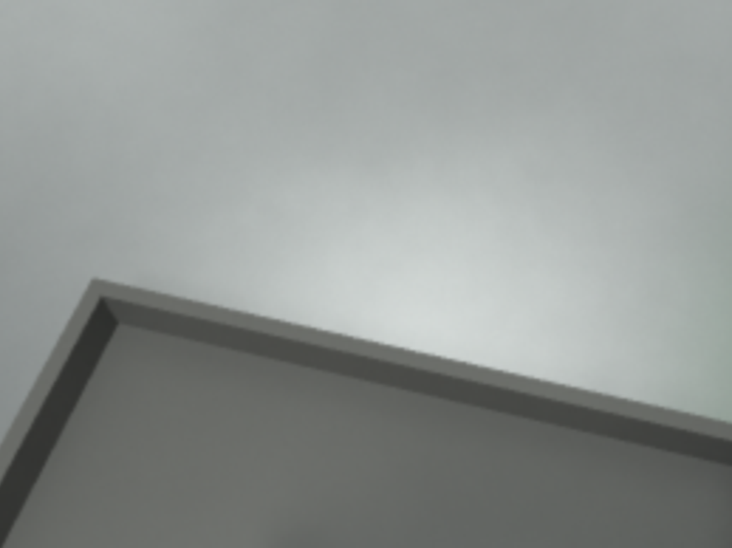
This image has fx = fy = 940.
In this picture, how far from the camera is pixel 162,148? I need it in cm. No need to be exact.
24 centimeters.
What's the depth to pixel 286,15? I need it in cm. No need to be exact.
26 centimeters.
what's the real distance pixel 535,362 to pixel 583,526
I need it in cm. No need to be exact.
4 centimeters.
